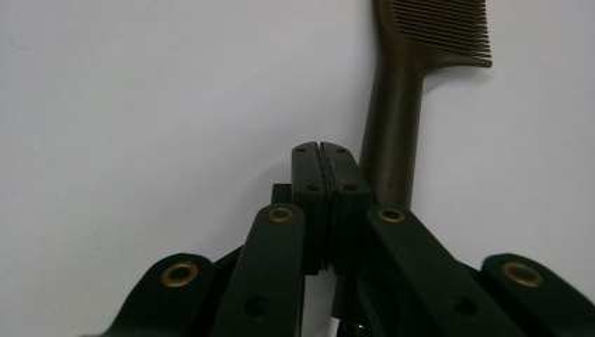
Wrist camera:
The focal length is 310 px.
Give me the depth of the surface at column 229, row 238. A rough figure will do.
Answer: 0.11 m.
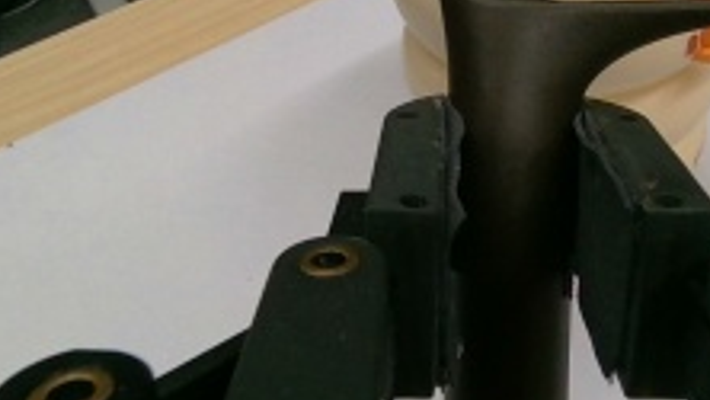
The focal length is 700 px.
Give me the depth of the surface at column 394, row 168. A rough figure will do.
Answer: 0.09 m.
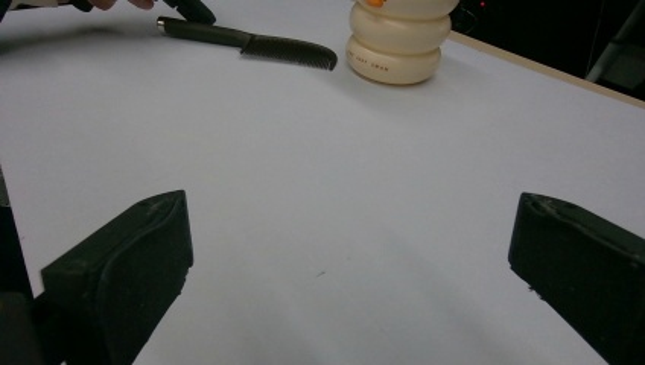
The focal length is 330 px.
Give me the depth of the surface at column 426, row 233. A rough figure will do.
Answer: 0.21 m.
